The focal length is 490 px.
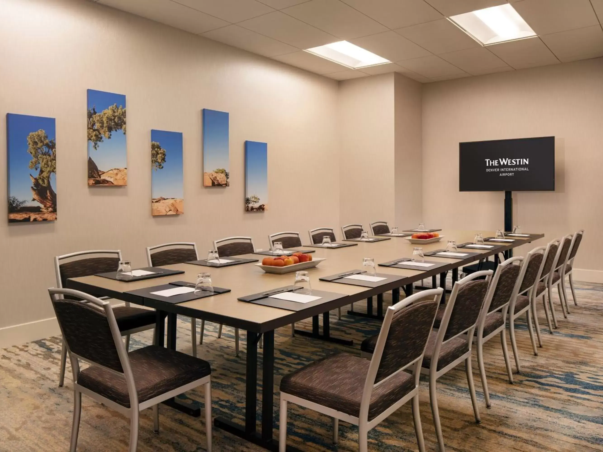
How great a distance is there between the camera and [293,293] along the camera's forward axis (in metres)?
2.57

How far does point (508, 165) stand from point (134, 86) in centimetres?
553

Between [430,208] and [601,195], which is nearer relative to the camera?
[601,195]

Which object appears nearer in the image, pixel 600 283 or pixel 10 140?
pixel 10 140

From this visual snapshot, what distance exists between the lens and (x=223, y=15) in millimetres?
5325

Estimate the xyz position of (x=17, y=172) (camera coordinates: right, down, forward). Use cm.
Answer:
(-250, -47, 438)

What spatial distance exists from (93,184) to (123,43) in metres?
1.54

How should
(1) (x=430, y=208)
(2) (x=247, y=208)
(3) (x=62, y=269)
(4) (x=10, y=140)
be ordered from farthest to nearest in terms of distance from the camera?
(1) (x=430, y=208) > (2) (x=247, y=208) > (4) (x=10, y=140) > (3) (x=62, y=269)

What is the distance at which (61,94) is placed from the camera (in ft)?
15.4

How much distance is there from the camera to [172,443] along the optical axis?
8.54 feet

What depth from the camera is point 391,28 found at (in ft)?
19.2

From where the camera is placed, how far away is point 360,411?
1925 millimetres

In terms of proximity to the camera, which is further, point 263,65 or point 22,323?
point 263,65

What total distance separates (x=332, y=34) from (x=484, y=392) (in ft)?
15.2

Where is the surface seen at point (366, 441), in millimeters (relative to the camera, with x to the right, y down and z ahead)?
(254, 842, 1917)

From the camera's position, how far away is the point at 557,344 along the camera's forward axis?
4285 millimetres

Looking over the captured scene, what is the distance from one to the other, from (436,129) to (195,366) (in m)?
7.42

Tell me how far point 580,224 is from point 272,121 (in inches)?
194

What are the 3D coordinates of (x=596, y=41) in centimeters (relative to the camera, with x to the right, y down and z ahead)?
(385, -242, 635)

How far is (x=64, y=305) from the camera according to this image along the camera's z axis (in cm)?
213

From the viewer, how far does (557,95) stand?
7.57 metres

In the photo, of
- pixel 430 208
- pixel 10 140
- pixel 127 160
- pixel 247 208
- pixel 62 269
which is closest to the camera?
pixel 62 269

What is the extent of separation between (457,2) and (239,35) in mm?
2556
